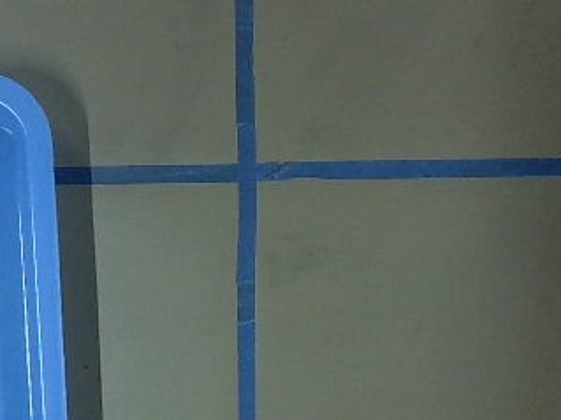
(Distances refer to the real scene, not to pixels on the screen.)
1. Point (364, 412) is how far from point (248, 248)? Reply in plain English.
roughly 11.7 centimetres
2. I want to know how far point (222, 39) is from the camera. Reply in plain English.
It's 45.2 centimetres away.
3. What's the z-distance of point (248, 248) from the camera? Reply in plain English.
45.9 centimetres.
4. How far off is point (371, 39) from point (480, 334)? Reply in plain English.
I get 17.6 centimetres.
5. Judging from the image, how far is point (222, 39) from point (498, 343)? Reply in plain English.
My estimate is 23.1 centimetres.
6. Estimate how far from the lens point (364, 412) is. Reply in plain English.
Estimated at 47.1 centimetres.
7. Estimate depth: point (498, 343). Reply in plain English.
It's 47.7 centimetres away.
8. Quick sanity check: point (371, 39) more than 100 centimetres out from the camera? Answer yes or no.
no
